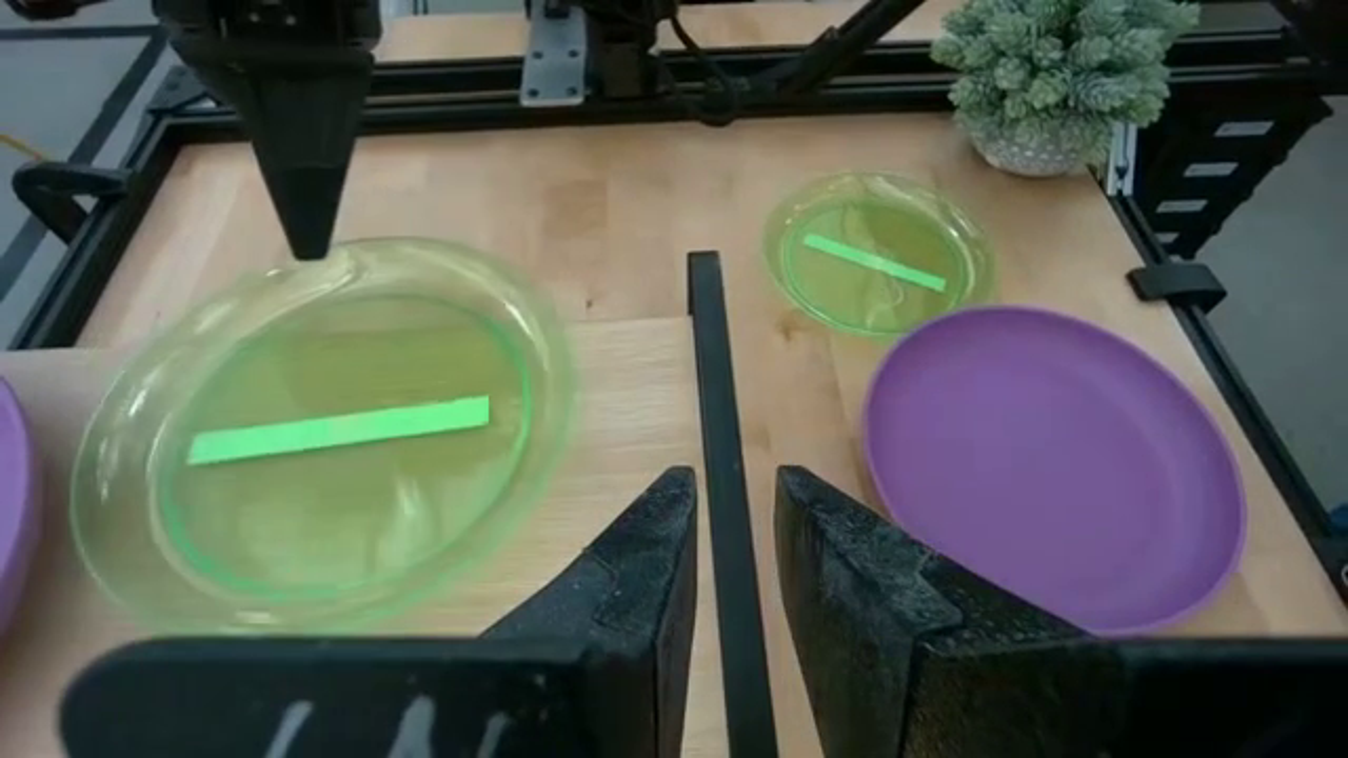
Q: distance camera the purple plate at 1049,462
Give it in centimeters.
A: 38
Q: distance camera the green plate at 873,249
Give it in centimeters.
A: 47
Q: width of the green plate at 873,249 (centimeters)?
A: 15
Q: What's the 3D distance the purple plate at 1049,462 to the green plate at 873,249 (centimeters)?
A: 18
